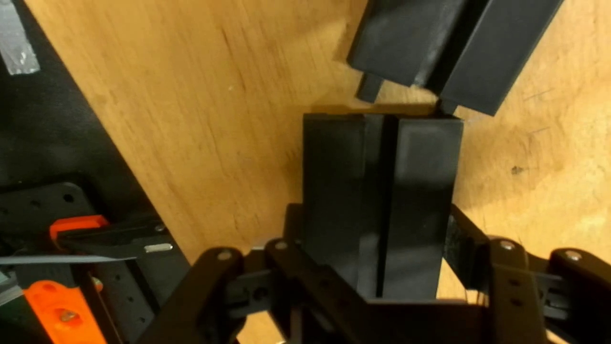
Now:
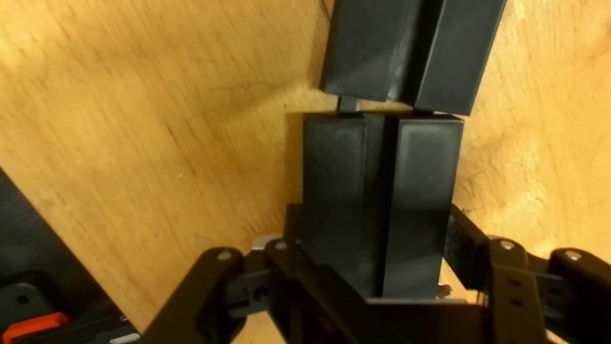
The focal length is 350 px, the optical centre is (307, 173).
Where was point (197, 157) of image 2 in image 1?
[249, 71]
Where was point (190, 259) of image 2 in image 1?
[230, 176]
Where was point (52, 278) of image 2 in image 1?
[95, 183]
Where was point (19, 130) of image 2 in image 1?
[78, 19]
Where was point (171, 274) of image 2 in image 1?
[209, 187]
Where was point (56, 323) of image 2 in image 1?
[97, 224]
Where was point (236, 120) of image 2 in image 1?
[294, 36]
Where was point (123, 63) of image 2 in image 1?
out of view
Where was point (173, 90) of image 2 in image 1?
out of view
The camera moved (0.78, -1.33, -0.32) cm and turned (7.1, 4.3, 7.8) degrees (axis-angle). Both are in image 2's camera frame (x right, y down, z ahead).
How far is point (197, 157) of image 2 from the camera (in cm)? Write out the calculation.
In image 1: (249, 71)
Lens distortion: small
Corrected for the turn = (249, 71) rotated by (-7.1, -4.3, -7.8) degrees = (213, 126)
Disparity in y = 126 - 157 = -31 px
Pixels from centre = 126 - 173 = -47 px
Depth = (focal length * move down - pixels from centre * move ahead) / disparity = (350 * (-1.33) - (-47) * (-0.32)) / (-31) = (-465.5 - 15.04) / (-31) = -480.54 / (-31) = 15.5 cm
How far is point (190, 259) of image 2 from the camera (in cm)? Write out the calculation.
In image 1: (230, 176)
Lens distortion: small
Corrected for the turn = (230, 176) rotated by (-7.1, -4.3, -7.8) degrees = (205, 233)
Disparity in y = 233 - 259 = -26 px
Pixels from centre = 233 - 173 = 60 px
Depth = (focal length * move down - pixels from centre * move ahead) / disparity = (350 * (-1.33) - 60 * (-0.32)) / (-26) = (-465.5 - (-19.2)) / (-26) = -446.3 / (-26) = 17.2 cm
